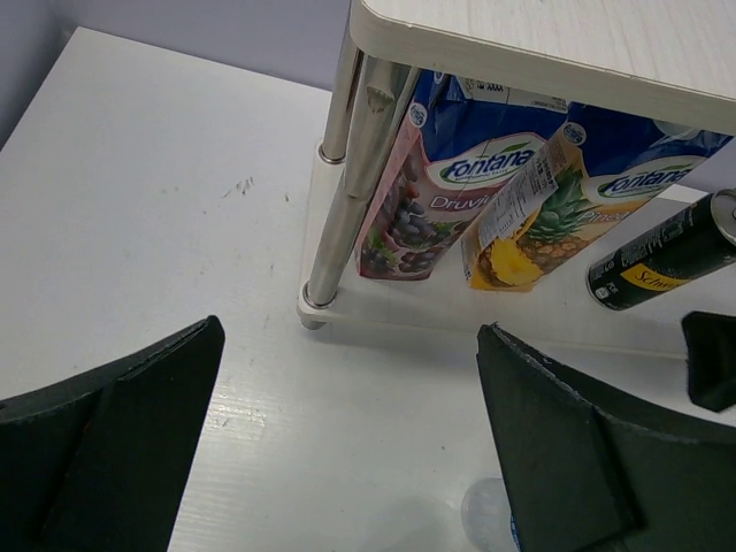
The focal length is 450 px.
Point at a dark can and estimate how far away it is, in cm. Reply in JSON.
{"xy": [694, 244], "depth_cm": 35.3}
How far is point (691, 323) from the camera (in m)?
0.30
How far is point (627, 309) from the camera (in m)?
0.47
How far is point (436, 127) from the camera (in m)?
0.24
